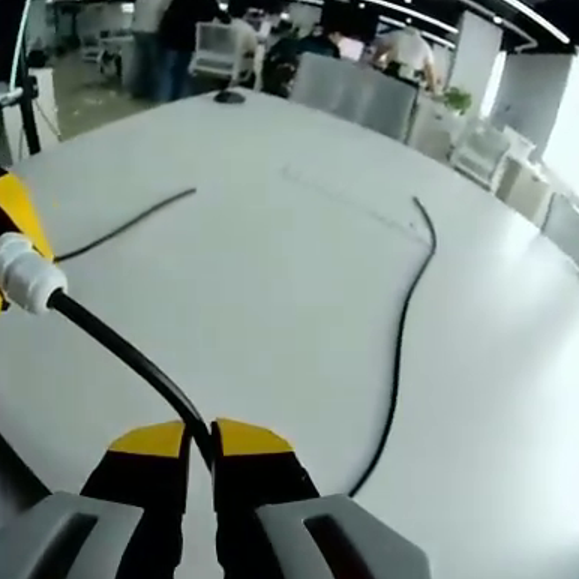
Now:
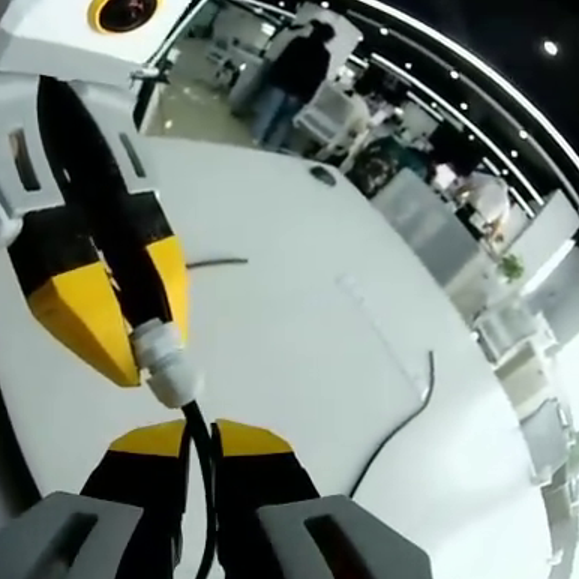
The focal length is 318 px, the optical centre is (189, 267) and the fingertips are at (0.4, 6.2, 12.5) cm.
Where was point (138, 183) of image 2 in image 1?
out of view
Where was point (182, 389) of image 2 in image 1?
[32, 280]
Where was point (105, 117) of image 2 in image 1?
out of view
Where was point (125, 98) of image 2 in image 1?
out of view
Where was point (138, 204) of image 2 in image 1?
out of view
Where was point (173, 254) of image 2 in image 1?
[9, 186]
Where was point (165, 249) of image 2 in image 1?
[1, 185]
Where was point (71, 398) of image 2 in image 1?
[56, 399]
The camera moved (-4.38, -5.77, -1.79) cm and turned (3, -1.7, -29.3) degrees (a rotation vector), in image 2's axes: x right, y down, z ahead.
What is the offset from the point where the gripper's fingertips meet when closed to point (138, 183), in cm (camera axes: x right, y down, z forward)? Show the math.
In image 1: out of view, so can't triangulate
Depth by eye ≈ 13.6 cm
Right of the camera ≈ -2.3 cm
Down from the camera ≈ -3.7 cm
From the fingertips = (right, down, depth) − fingertips = (-2.3, -3.7, 13.6) − (0.4, 6.2, 12.5) = (-2.7, -9.9, 1.1) cm
Between the fingers? no
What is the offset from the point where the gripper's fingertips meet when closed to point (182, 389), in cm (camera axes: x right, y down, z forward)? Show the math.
In image 1: (32, 280)
Lens distortion: too large to triangulate
Depth by eye ≈ 10.8 cm
Right of the camera ≈ -0.3 cm
Down from the camera ≈ 4.4 cm
From the fingertips = (right, down, depth) − fingertips = (-0.3, 4.4, 10.8) − (0.4, 6.2, 12.5) = (-0.7, -1.8, -1.7) cm
Between the fingers? maybe
